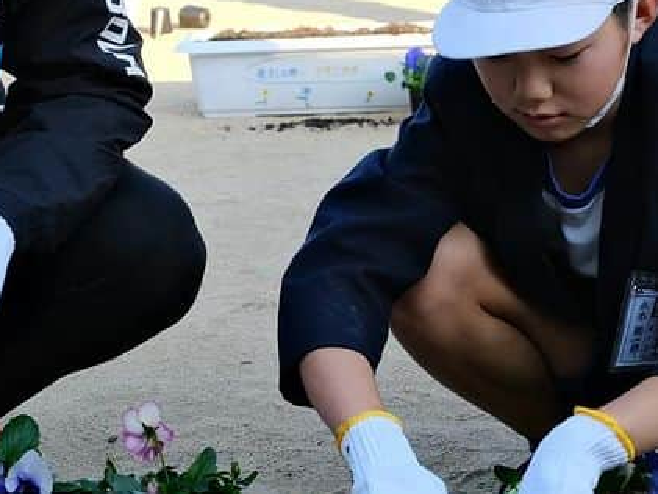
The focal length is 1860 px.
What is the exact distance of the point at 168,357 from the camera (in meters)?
3.62

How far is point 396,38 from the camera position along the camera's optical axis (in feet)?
19.6

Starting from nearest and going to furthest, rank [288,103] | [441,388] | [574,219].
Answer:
[574,219] → [441,388] → [288,103]

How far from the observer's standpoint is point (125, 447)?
8.02ft

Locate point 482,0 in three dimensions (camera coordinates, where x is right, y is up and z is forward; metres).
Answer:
(0.18, 0.29, 2.20)

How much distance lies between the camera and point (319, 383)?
228 cm

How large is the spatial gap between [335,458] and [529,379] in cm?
53

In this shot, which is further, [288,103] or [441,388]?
[288,103]

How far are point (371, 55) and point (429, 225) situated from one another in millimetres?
3590

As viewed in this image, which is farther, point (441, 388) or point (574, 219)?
point (441, 388)

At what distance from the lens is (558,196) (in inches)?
96.4

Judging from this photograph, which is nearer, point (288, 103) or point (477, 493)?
point (477, 493)

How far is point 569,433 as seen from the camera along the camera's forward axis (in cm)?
209

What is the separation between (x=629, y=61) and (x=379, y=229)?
385 millimetres

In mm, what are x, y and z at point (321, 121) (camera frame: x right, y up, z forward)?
(-25, 405, 5969)

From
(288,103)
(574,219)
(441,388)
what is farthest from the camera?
(288,103)

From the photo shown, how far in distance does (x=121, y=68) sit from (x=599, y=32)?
70 cm

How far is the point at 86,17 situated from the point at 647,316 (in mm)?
863

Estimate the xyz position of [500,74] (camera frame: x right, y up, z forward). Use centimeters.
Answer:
(21, 21, 226)

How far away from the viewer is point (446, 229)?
8.12 feet

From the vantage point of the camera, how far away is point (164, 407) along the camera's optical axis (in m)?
3.30

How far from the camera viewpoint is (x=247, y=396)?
335cm

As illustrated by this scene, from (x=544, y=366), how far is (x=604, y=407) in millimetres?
323
